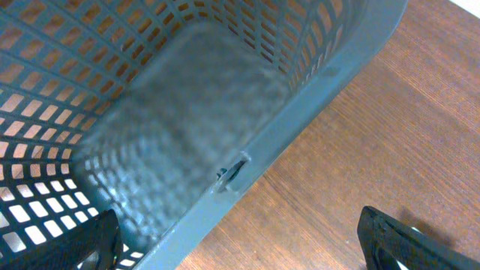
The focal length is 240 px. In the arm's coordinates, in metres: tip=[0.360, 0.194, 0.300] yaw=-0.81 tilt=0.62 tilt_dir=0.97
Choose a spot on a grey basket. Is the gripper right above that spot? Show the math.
Grey basket: at (80, 44)
Spot straight below the gripper: (269, 184)
Offset right in the picture ≈ -0.229 m
Offset up in the picture ≈ 0.178 m
Picture right, in the arm's axes = (cos(yaw), sin(yaw)) = (cos(-0.81), sin(-0.81)) = (0.689, -0.724)
Picture up, in the arm's axes = (-sin(yaw), cos(yaw)) = (0.724, 0.689)
Move = offset right × picture right + offset up × picture up = -0.229 × (0.689, -0.724) + 0.178 × (0.724, 0.689) = (-0.029, 0.288) m
New position = tip + move = (0.360, 0.194) + (-0.029, 0.288) = (0.331, 0.482) m
Distance to move = √((-0.029)² + 0.288²) = 0.289 m
Lined up (within 0.02 m)? 0.289 ≥ 0.02, so no
